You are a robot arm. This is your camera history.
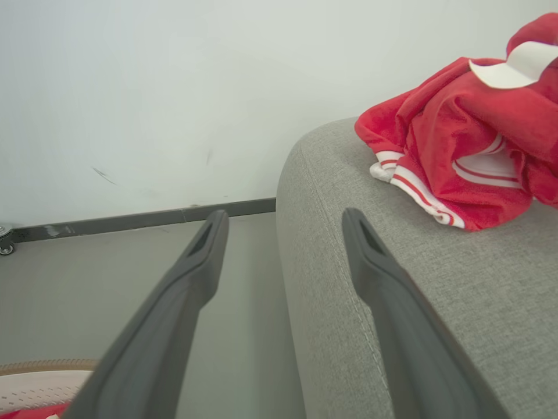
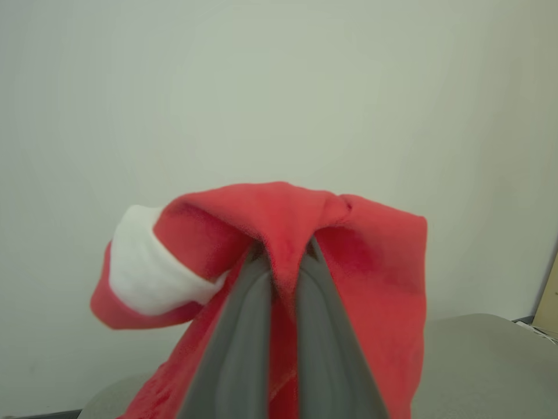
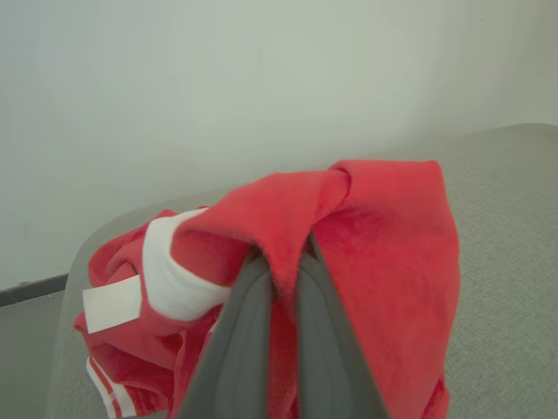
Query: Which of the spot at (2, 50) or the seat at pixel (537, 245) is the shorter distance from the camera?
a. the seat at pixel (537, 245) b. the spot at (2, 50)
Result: a
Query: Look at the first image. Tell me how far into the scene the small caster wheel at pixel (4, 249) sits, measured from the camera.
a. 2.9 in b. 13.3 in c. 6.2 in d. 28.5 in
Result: d
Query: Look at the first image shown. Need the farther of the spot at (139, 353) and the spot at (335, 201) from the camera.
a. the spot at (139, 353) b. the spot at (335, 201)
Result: b
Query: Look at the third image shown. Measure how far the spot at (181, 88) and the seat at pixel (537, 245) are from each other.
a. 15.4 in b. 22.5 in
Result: b
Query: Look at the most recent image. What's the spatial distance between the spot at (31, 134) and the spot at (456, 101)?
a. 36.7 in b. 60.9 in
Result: a
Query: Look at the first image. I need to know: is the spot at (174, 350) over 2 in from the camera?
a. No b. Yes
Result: b
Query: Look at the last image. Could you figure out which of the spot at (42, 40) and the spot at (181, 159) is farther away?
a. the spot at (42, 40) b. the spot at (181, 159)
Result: b
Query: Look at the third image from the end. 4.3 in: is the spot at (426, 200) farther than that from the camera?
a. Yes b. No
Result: a
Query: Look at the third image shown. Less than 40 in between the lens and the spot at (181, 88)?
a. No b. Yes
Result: b
